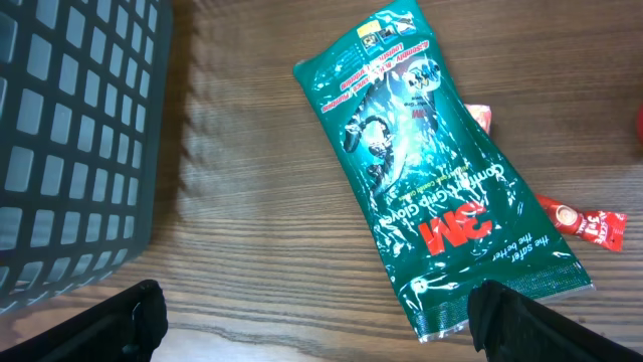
The fingertips would draw even with the green packet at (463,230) after a forward move of 15.6 centimeters.
In this image, the green packet sits on the gripper's right.
